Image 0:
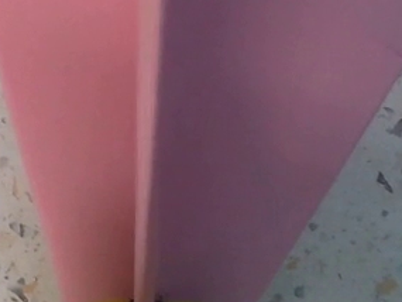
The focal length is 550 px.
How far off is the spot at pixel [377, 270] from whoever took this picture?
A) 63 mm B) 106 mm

B

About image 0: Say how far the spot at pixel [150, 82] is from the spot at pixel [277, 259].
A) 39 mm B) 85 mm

A

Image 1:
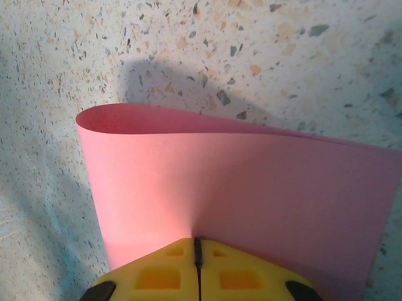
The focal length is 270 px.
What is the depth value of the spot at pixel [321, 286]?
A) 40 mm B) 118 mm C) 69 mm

C

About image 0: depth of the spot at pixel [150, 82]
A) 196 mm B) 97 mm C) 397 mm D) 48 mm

B

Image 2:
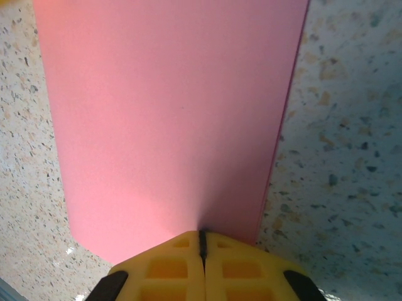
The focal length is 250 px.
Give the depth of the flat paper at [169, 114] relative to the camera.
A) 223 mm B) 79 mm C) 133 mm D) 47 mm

B

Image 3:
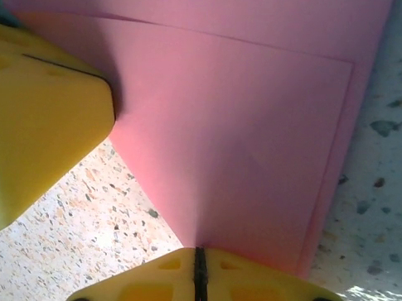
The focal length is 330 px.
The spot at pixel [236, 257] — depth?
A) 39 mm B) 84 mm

B

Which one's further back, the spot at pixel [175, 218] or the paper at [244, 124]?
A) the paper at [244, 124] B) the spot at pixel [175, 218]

B

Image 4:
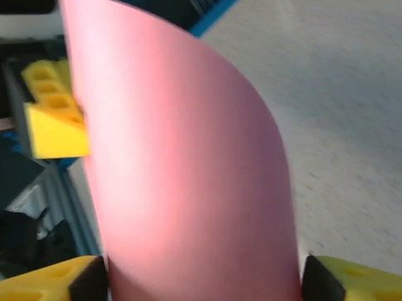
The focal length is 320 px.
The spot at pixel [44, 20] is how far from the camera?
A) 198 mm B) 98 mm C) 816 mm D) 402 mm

A

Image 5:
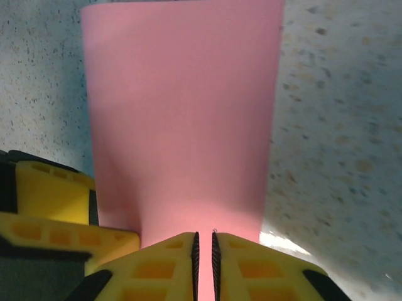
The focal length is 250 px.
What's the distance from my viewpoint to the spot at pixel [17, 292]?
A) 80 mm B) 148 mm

A

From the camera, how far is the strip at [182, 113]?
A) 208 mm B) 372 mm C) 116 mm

C

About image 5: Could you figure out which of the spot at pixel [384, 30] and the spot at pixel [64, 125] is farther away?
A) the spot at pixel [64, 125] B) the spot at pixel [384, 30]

A

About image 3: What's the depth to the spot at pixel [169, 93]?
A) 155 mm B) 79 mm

B

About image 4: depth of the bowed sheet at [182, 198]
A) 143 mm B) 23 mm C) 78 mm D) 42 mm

C

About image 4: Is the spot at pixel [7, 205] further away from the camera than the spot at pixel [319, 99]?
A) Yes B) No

A

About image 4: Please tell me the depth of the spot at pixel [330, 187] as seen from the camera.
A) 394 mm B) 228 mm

A

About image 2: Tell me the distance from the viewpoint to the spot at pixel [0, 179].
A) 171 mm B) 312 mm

A

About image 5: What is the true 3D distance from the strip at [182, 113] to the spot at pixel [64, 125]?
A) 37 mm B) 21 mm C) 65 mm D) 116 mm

D

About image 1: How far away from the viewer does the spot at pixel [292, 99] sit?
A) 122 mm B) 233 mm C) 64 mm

C

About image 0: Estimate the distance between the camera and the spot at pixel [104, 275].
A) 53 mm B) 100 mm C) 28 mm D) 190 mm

B

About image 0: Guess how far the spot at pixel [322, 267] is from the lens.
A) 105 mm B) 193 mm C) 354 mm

A

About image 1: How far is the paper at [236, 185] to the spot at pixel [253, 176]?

6 mm

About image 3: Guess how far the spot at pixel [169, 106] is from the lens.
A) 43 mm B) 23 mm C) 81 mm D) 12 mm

C

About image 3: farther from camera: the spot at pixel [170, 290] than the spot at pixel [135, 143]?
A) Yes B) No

B

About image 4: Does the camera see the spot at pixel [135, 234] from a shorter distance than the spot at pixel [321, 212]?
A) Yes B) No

A

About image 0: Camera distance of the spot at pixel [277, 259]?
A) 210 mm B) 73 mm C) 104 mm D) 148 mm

C

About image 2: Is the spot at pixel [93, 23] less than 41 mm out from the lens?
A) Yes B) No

B

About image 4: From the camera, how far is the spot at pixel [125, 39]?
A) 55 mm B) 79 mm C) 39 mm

B

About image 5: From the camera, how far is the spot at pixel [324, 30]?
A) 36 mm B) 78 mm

B

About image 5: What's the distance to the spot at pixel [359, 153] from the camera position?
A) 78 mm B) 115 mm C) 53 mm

A

